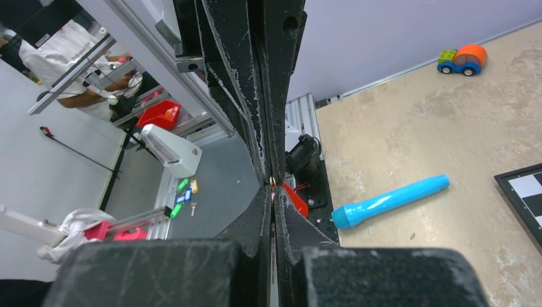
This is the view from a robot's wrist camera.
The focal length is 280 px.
pixel <426, 36> distance from lens - 73.5 cm.
closest to lens, pixel <301, 108> or pixel <424, 125> - Pixel <424, 125>.
extra depth of pixel <412, 218> over pixel <234, 228> - 45.5 cm.
pixel <90, 200> distance from lens - 251.1 cm.
pixel <27, 166> observed depth - 212.8 cm.
pixel <412, 218> to pixel <234, 228> dist - 54.4 cm.
straight-line distance pixel <301, 108> to pixel <90, 200> - 248.0 cm.
